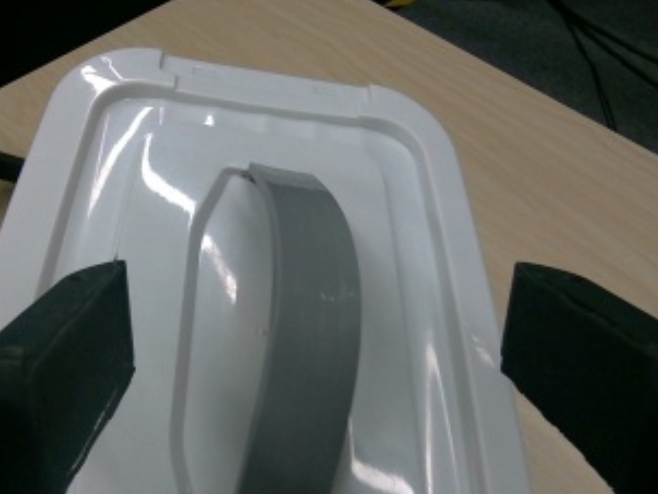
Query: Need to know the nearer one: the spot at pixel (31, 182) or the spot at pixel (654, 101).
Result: The spot at pixel (31, 182)
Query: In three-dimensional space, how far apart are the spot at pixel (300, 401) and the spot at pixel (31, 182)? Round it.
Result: 12 cm
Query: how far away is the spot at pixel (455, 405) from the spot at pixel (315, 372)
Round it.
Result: 7 cm
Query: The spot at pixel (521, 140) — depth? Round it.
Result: 41 cm
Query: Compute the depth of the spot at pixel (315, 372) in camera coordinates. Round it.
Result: 12 cm
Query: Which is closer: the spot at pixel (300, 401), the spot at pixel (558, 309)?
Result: The spot at pixel (558, 309)
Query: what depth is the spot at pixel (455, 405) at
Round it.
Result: 17 cm
